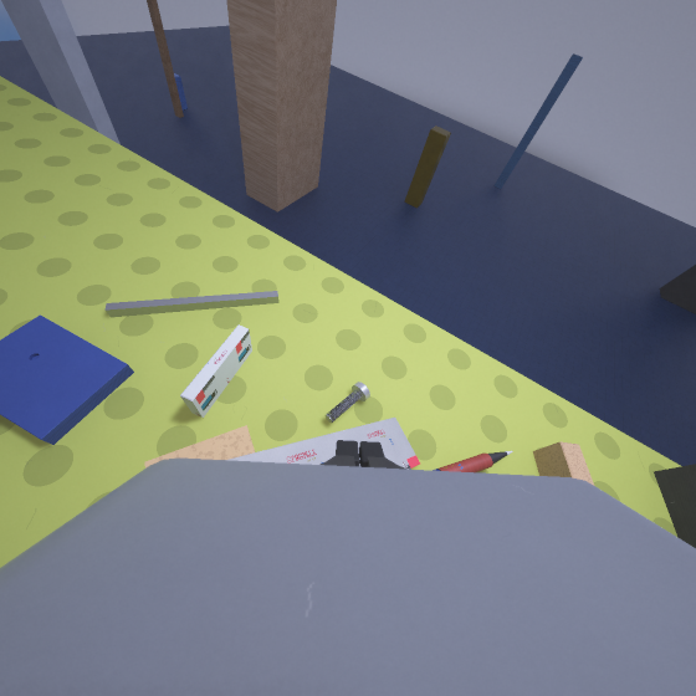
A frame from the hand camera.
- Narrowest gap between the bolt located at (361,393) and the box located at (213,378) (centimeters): 9 centimetres
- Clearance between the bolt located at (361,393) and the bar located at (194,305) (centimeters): 13 centimetres
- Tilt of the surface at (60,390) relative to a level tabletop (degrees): 0°
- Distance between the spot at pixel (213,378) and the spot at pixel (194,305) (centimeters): 11 centimetres
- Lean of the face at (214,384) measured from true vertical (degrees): 1°
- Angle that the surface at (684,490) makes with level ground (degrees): 90°
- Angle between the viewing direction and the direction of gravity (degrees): 35°
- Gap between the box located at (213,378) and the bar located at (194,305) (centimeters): 5 centimetres
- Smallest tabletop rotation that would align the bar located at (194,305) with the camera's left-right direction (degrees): 16°
